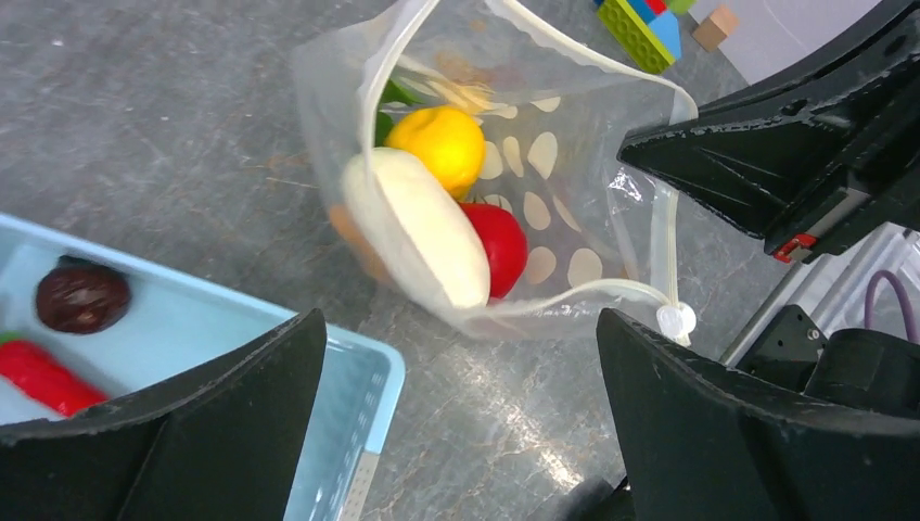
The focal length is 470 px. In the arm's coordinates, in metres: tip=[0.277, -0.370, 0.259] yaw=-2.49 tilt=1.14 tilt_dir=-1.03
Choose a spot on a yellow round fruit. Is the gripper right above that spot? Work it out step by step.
Yellow round fruit: at (438, 132)
Spot straight below the gripper: (394, 355)
Error right in the picture ≈ 0.017 m
Error up in the picture ≈ 0.144 m
Picture right, in the arm's axes = (cos(yaw), sin(yaw)) = (cos(-2.49), sin(-2.49)) = (-0.795, -0.606)
Picture up, in the arm's axes = (-sin(yaw), cos(yaw)) = (0.606, -0.795)
Move = error right · picture right + error up · picture up = 0.017 · (-0.795, -0.606) + 0.144 · (0.606, -0.795) = (0.074, -0.125) m
Goal = tip + move = (0.277, -0.370) + (0.074, -0.125) = (0.351, -0.495) m
Length of the move = √(0.074² + (-0.125)²) = 0.145 m
Lined up (within 0.02 m)? 0.145 ≥ 0.02, so no
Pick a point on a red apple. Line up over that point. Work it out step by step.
Red apple: at (499, 232)
Spot straight below the gripper: (394, 355)
Error right in the picture ≈ 0.056 m
Error up in the picture ≈ 0.073 m
Picture right, in the arm's axes = (cos(yaw), sin(yaw)) = (cos(-2.49), sin(-2.49)) = (-0.795, -0.606)
Picture up, in the arm's axes = (-sin(yaw), cos(yaw)) = (0.606, -0.795)
Move = error right · picture right + error up · picture up = 0.056 · (-0.795, -0.606) + 0.073 · (0.606, -0.795) = (0.000, -0.092) m
Goal = tip + move = (0.277, -0.370) + (0.000, -0.092) = (0.277, -0.462) m
Length of the move = √(0.000² + (-0.092)²) = 0.092 m
Lined up before the move (within 0.02 m)? 0.092 ≥ 0.02, so no
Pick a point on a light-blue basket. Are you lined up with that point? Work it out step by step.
Light-blue basket: at (190, 320)
Spot straight below the gripper: (394, 355)
Error right in the picture ≈ -0.152 m
Error up in the picture ≈ 0.024 m
Picture right, in the arm's axes = (cos(yaw), sin(yaw)) = (cos(-2.49), sin(-2.49)) = (-0.795, -0.606)
Picture up, in the arm's axes = (-sin(yaw), cos(yaw)) = (0.606, -0.795)
Move = error right · picture right + error up · picture up = -0.152 · (-0.795, -0.606) + 0.024 · (0.606, -0.795) = (0.135, 0.073) m
Goal = tip + move = (0.277, -0.370) + (0.135, 0.073) = (0.412, -0.297) m
Length of the move = √(0.135² + 0.073²) = 0.153 m
Lined up (within 0.02 m)? 0.153 ≥ 0.02, so no
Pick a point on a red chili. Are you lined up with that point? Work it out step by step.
Red chili: at (33, 371)
Spot straight below the gripper: (394, 355)
Error right in the picture ≈ -0.233 m
Error up in the picture ≈ -0.012 m
Picture right, in the arm's axes = (cos(yaw), sin(yaw)) = (cos(-2.49), sin(-2.49)) = (-0.795, -0.606)
Picture up, in the arm's axes = (-sin(yaw), cos(yaw)) = (0.606, -0.795)
Move = error right · picture right + error up · picture up = -0.233 · (-0.795, -0.606) + (-0.012) · (0.606, -0.795) = (0.178, 0.151) m
Goal = tip + move = (0.277, -0.370) + (0.178, 0.151) = (0.455, -0.219) m
Length of the move = √(0.178² + 0.151²) = 0.233 m
Lined up (within 0.02 m)? 0.233 ≥ 0.02, so no
